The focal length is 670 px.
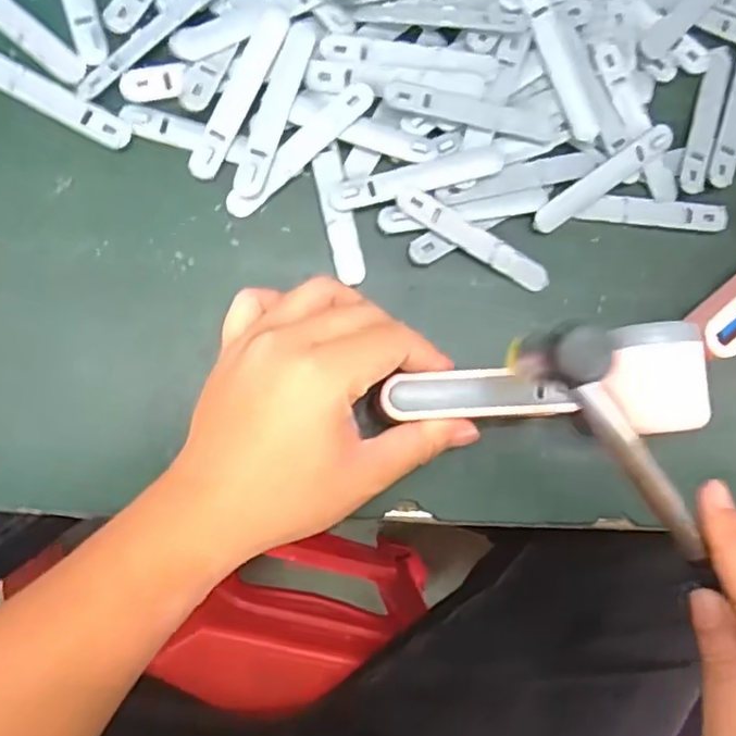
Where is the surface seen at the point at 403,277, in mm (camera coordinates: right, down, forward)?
(20, -48, 364)

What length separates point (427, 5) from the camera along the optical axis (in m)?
0.376

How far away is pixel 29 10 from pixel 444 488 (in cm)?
32.5

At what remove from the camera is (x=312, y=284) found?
329mm

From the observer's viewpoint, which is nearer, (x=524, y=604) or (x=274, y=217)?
(x=274, y=217)

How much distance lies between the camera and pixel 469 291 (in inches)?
14.48

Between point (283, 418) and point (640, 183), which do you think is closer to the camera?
point (283, 418)

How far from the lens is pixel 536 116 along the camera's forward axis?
1.222ft

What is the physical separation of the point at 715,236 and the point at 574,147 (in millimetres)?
100

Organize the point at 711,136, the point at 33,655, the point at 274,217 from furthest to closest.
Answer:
the point at 711,136 → the point at 274,217 → the point at 33,655

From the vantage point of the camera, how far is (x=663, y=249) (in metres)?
0.390

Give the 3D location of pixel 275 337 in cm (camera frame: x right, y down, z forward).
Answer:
(-4.0, -1.3, 29.1)

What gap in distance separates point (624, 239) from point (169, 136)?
0.837 ft

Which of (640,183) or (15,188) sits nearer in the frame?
(15,188)

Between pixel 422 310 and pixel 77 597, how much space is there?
21.8 cm

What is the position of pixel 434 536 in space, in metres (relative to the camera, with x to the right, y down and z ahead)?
(0.111, 0.282, 1.096)

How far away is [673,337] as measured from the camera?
0.328 m

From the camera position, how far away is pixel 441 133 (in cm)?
37.1

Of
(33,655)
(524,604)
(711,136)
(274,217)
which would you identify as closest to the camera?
(33,655)

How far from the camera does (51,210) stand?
345mm

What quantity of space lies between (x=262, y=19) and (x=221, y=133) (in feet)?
0.209

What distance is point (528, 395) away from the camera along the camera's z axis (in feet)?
1.053

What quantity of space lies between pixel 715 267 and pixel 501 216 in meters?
0.136
